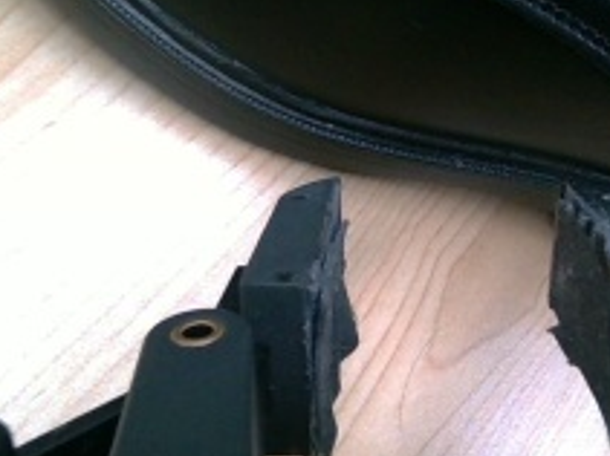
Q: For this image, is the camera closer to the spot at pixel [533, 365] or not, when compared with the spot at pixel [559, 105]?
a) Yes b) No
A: b
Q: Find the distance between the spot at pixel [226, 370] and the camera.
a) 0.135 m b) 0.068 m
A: b
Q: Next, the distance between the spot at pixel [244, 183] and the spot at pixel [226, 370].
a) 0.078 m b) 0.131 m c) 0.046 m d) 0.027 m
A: a
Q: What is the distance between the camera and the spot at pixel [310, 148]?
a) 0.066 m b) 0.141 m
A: b
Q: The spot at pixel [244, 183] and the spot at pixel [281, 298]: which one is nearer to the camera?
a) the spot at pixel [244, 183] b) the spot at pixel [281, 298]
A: b
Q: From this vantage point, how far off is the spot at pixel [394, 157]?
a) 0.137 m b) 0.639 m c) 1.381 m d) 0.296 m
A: a
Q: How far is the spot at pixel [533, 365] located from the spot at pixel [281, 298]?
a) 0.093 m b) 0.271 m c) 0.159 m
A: a
